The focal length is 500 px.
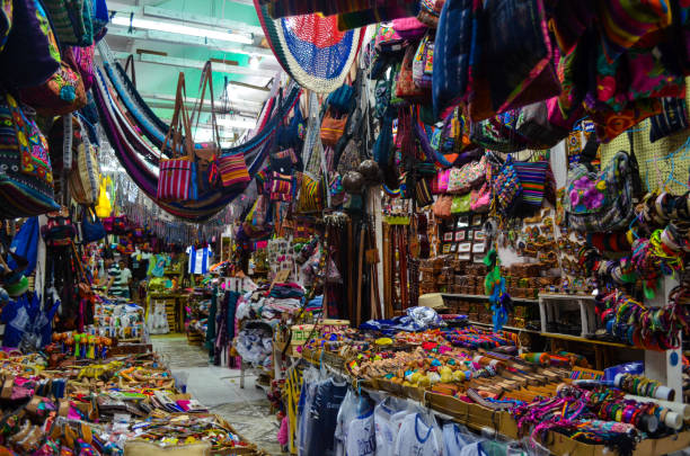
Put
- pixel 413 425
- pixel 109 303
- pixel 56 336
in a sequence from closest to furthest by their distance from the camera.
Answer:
pixel 413 425, pixel 56 336, pixel 109 303

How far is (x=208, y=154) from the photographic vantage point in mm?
4316

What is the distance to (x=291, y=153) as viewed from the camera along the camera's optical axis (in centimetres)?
612

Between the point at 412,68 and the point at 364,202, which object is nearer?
the point at 412,68

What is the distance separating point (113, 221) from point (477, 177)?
332 inches

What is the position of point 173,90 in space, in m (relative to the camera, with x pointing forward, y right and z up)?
(9.66, -3.34, 2.67)

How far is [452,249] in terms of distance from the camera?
7.16 metres

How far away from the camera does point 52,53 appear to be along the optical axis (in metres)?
1.53

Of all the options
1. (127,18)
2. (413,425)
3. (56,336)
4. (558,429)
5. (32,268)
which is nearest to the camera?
(558,429)

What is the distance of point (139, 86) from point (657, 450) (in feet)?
31.9

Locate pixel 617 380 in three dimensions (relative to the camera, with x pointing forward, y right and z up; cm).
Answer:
(224, 123, -69)

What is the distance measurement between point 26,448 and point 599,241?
2856 mm

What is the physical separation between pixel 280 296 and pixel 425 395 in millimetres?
4017

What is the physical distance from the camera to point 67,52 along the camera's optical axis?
215 cm

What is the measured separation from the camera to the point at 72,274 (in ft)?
14.3

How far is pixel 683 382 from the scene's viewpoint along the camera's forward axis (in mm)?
2918

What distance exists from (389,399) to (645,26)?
2.20 metres

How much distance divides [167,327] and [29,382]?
12.2 metres

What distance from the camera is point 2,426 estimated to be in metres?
1.54

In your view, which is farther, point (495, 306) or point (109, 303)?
point (109, 303)

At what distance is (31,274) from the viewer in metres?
3.93

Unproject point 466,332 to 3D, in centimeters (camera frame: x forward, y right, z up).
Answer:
(358, 87, -75)

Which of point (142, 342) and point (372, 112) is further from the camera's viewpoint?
point (142, 342)
